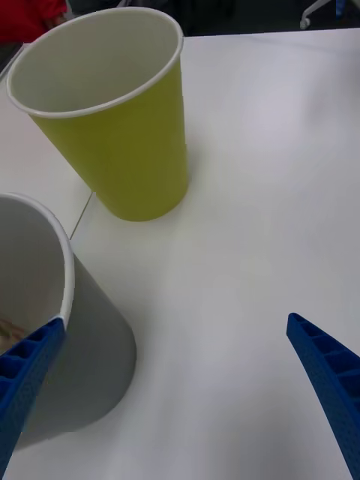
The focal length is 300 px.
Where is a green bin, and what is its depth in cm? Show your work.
Pixel: (130, 142)
Opposite edges: (31, 118), (183, 112)
Size in the image = √((183 - 31)² + (118 - 112)²) = 152 px
Real size ≈ 17.5 cm
Distance from the camera = focal length · real size / size in the image = 300 · 17.5 / 152 = 34.5 cm
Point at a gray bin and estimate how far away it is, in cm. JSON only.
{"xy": [74, 361], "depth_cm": 21.3}
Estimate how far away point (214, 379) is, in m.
0.353
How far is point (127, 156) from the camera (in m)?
0.348
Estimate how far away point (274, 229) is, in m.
0.435
